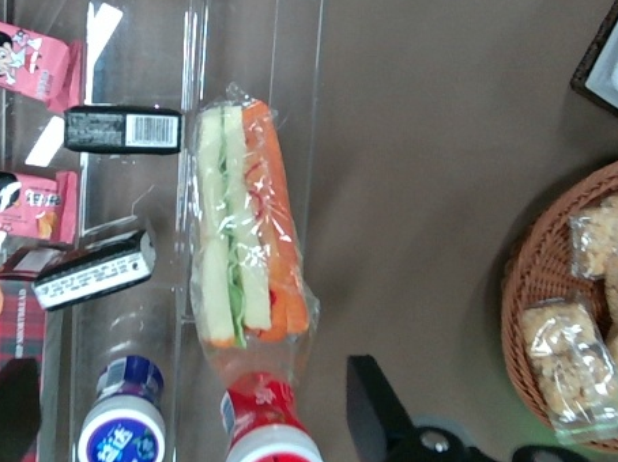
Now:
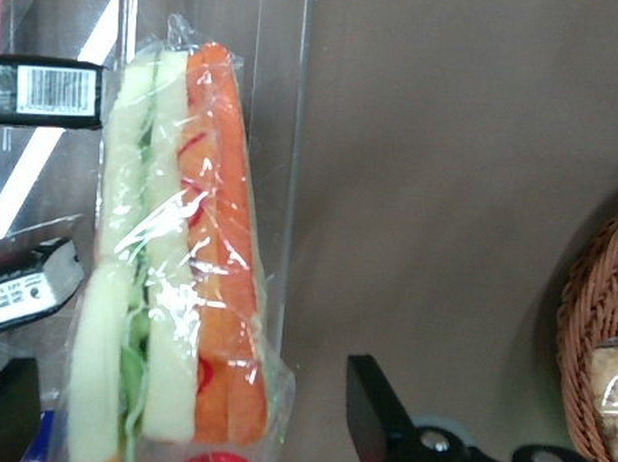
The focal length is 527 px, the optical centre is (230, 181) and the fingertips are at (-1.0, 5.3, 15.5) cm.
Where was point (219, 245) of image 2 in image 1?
[274, 228]
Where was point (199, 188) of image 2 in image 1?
[259, 195]
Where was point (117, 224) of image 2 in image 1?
[214, 218]
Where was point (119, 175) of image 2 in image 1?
[211, 188]
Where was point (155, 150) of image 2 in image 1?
[231, 173]
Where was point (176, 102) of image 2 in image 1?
[239, 141]
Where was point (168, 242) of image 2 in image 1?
[245, 227]
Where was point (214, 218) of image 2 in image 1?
[270, 212]
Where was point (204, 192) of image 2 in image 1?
[263, 197]
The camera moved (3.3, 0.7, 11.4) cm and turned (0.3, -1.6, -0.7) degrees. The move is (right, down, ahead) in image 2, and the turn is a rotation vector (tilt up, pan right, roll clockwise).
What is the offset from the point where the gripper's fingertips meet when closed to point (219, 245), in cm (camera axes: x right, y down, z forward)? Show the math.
Match in image 1: (274, 228)
Lens distortion: small
Corrected for the turn = (274, 228) rotated by (-0.3, 1.6, 0.7) degrees = (288, 232)
Disparity in x = 288 - 219 = 69 px
Pixels from centre = 288 - 230 = 58 px
Depth = (focal length · move right - pixels from centre · move ahead) / disparity = (527 · 3.3 - 58 · 11.4) / 69 = (1739.1 - 661.2) / 69 = 1077.9 / 69 = 15.6 cm
Right of the camera = (x - centre x) · depth / focal length = (219 - 230) · 15.6 / 527 = -0.3 cm
Down from the camera = (y - centre y) · depth / focal length = (245 - 181) · 15.6 / 527 = 1.9 cm
From the fingertips = (right, down, depth) - fingertips = (-0.3, 1.9, 15.6) - (-1.0, 5.3, 15.5) = (0.7, -3.4, 0.1) cm
Between the fingers? no
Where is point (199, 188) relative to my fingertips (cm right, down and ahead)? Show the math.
Match in image 1: (259, 195)
Lens distortion: small
Corrected for the turn = (259, 195) rotated by (-0.3, 1.6, 0.7) degrees = (274, 198)
Disparity in x = 274 - 199 = 75 px
Pixels from centre = 274 - 230 = 44 px
Depth = (focal length · move right - pixels from centre · move ahead) / disparity = (527 · 3.3 - 44 · 11.4) / 75 = (1739.1 - 501.6) / 75 = 1237.5 / 75 = 16.5 cm
Right of the camera = (x - centre x) · depth / focal length = (199 - 230) · 16.5 / 527 = -1.0 cm
Down from the camera = (y - centre y) · depth / focal length = (188 - 181) · 16.5 / 527 = 0.2 cm
From the fingertips = (right, down, depth) - fingertips = (-1.0, 0.2, 16.5) - (-1.0, 5.3, 15.5) = (0.0, -5.1, 1.0) cm
Between the fingers? no
